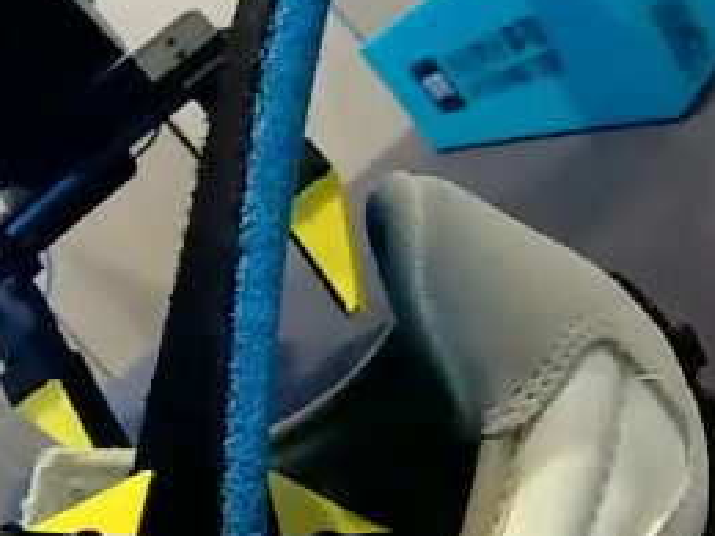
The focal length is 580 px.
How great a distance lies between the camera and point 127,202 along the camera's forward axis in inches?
59.94

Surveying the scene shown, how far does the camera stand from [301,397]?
356mm

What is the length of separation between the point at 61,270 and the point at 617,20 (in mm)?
1711

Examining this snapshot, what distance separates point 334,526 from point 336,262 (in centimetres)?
8.0

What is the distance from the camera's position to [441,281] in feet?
0.307

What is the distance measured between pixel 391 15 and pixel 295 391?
1.673m

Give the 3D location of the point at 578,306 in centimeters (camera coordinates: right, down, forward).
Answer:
(3.7, 0.6, 9.2)

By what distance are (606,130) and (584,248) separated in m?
0.136

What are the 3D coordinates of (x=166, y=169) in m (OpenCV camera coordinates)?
(-0.507, -0.269, 1.479)

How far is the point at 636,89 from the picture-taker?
0.319 meters

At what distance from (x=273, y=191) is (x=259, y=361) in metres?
0.021

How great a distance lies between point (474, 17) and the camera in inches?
15.80

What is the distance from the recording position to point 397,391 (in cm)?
12.5

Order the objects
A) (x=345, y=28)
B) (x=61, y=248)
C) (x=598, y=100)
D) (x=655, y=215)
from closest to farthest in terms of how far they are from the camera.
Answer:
(x=655, y=215) < (x=598, y=100) < (x=61, y=248) < (x=345, y=28)

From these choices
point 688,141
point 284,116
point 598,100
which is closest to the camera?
point 284,116

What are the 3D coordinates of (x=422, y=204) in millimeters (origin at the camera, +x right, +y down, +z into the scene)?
(11, -11, 98)

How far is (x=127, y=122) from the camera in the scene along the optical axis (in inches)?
6.91

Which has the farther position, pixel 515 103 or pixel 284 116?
pixel 515 103

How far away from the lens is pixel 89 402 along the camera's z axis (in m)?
0.162

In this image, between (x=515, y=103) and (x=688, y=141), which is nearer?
(x=688, y=141)

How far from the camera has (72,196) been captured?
184mm

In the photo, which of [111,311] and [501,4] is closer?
[501,4]

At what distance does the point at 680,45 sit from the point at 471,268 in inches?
11.93
